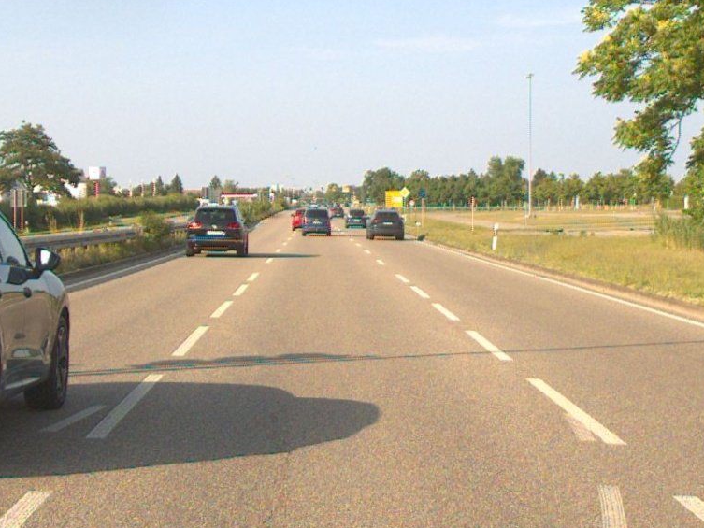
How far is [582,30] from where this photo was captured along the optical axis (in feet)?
122

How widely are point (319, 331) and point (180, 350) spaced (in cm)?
339

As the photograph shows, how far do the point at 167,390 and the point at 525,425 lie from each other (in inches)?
138

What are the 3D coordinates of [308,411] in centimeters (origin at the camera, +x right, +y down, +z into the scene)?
(-33, 108, 1166)

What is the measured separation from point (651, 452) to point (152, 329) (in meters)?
10.7

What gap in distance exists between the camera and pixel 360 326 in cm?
2057

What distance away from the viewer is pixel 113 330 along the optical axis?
771 inches

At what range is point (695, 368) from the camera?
50.8 ft

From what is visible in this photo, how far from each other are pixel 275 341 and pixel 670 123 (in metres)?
23.4

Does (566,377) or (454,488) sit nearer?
(454,488)

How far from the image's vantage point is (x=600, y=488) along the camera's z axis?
8.62 metres

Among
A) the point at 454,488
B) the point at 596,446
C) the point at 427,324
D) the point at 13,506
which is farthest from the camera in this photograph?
the point at 427,324

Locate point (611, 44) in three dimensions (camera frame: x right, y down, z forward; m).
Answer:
(6.08, -4.89, 35.12)

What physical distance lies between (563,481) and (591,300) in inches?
756

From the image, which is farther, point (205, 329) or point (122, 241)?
point (122, 241)

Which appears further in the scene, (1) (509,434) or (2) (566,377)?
(2) (566,377)

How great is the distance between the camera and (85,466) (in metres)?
8.99

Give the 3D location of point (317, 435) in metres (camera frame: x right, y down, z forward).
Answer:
(-0.24, 1.13, 10.50)

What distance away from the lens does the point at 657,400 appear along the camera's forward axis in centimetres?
1272

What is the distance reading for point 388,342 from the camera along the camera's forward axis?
18119 mm

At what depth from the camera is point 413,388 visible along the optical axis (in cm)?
1343

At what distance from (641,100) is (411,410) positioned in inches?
946

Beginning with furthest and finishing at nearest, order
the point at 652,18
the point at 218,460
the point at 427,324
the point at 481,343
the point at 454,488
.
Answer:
the point at 652,18, the point at 427,324, the point at 481,343, the point at 218,460, the point at 454,488
